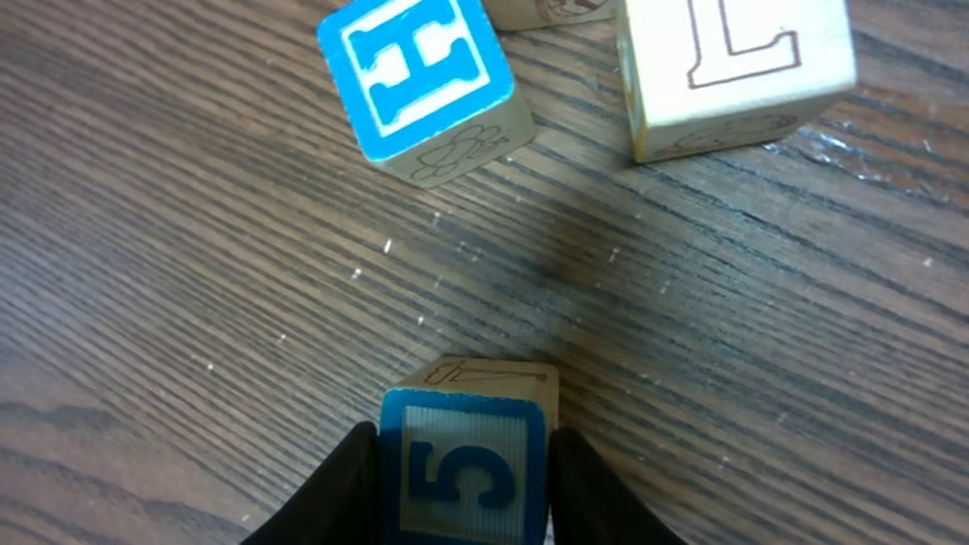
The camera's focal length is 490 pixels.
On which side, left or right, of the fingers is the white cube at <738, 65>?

right

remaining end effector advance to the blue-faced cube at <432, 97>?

0.020 meters

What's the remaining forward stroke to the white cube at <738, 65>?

0.010 meters

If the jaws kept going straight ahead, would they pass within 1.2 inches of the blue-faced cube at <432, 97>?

no

